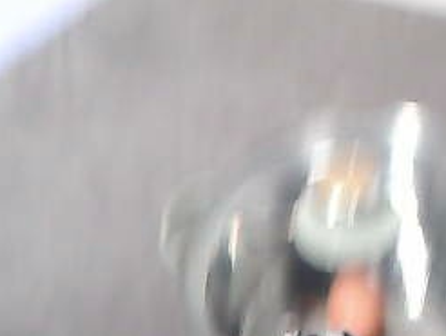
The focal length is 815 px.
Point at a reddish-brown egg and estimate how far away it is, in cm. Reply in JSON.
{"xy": [356, 298], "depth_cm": 53.7}
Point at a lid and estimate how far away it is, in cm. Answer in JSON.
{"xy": [361, 220], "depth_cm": 49.0}
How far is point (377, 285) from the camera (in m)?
0.547
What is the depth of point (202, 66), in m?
0.942
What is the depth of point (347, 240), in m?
0.498
